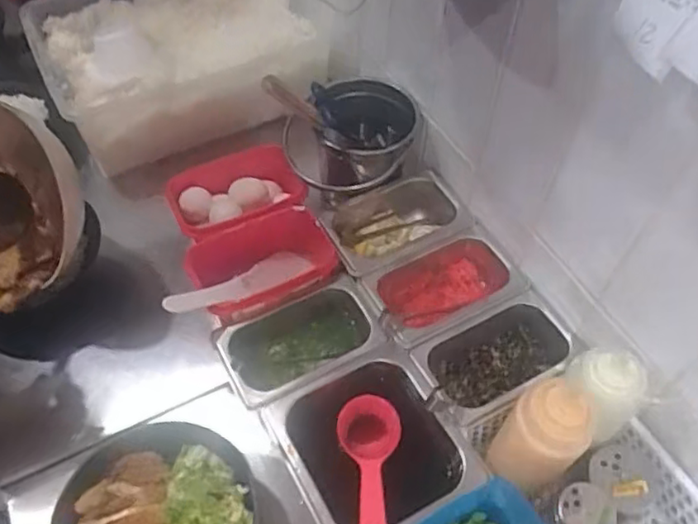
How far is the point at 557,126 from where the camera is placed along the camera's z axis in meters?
0.616

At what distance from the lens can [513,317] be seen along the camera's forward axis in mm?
738

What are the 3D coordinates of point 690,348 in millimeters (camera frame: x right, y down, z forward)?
(297, 75, 575)

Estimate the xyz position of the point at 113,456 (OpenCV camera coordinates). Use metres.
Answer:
(-0.233, 0.193, 0.638)

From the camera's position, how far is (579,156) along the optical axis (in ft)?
1.982

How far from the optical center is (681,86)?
1.430 feet

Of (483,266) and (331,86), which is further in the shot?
(331,86)

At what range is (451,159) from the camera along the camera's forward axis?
794 mm

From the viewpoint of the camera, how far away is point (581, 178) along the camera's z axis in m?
0.616

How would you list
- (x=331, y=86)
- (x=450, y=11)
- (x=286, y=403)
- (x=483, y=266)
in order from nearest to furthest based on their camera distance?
(x=450, y=11)
(x=286, y=403)
(x=483, y=266)
(x=331, y=86)

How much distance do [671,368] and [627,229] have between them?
13.6 centimetres

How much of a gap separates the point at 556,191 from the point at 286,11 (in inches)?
20.32

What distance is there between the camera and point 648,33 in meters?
0.400

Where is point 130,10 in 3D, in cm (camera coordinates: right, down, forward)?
(-32.8, -37.8, 96.8)

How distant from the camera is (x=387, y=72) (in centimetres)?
79.9

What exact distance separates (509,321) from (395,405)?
0.580ft

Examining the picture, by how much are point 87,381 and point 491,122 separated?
539 millimetres

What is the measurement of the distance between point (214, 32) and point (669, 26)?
2.335 feet

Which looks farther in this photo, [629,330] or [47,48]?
[47,48]

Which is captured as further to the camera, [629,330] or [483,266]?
[483,266]

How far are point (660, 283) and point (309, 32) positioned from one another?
588 millimetres

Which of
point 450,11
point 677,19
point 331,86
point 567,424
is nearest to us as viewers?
point 677,19

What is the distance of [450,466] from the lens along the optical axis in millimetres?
613
